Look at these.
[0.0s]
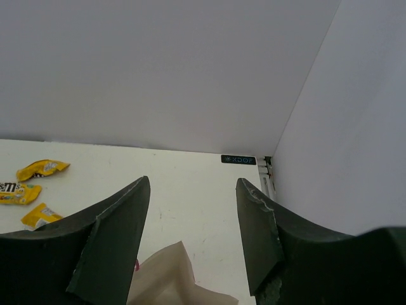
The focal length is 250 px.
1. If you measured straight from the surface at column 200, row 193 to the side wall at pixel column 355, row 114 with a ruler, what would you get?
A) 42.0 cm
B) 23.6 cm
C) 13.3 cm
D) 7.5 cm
A
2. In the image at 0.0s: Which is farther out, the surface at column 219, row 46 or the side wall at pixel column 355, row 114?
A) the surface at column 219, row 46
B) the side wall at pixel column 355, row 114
A
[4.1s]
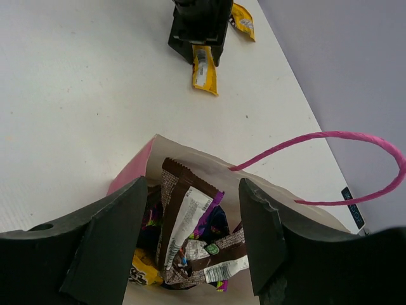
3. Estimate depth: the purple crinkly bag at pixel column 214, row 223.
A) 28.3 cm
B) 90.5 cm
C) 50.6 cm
A
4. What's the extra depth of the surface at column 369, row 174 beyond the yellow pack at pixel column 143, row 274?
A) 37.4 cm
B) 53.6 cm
A
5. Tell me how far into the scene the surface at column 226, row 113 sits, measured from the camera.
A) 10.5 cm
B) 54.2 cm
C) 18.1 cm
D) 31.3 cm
B
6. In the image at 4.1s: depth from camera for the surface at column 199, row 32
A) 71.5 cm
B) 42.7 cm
B
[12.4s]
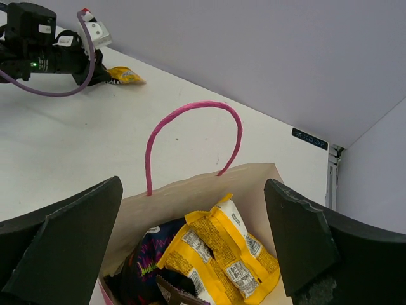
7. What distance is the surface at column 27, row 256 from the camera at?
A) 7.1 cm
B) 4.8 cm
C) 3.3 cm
A
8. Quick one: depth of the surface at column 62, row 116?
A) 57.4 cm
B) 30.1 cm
A
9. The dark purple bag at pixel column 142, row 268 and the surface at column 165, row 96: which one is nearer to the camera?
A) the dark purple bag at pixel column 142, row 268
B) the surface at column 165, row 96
A
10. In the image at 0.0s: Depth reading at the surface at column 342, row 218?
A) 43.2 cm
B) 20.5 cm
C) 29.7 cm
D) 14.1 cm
A
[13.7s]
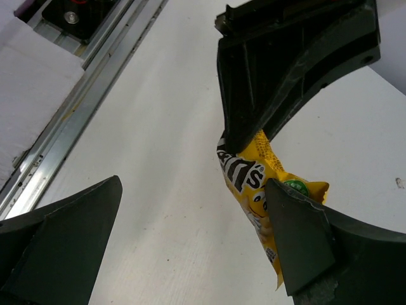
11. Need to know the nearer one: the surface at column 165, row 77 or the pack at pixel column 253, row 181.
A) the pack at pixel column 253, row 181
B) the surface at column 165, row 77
A
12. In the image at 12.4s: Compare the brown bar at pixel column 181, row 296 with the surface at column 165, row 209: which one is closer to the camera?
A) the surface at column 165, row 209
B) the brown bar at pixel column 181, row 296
B
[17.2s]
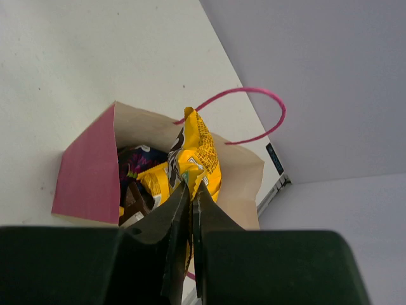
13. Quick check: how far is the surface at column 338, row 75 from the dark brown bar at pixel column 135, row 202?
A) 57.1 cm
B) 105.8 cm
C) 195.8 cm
A
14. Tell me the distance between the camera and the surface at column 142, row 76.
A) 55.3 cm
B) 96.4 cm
A
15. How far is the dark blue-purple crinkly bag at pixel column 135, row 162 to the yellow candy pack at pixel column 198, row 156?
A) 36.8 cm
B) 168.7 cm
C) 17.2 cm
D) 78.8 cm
C
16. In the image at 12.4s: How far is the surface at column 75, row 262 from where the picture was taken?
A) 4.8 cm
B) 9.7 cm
B
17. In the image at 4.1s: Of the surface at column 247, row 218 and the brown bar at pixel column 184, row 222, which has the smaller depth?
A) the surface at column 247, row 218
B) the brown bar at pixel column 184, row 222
A
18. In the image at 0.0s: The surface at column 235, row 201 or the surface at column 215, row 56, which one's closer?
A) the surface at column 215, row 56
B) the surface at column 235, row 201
A
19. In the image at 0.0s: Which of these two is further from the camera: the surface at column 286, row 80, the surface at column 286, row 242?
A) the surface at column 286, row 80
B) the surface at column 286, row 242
A
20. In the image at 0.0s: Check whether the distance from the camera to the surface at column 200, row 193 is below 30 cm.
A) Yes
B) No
B
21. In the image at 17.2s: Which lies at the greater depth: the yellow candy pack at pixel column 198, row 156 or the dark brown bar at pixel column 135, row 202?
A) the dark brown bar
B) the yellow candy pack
A
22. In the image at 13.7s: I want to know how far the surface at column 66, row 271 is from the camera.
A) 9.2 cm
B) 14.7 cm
A
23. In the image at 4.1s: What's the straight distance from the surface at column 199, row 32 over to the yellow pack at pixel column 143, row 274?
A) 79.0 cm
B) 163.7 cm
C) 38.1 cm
C
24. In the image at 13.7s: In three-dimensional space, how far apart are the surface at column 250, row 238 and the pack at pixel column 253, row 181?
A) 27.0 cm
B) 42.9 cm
A
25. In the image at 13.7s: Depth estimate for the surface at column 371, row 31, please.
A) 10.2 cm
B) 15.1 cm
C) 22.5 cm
B
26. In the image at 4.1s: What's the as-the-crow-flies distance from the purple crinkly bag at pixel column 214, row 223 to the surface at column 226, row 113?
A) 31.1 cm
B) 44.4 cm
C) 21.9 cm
A
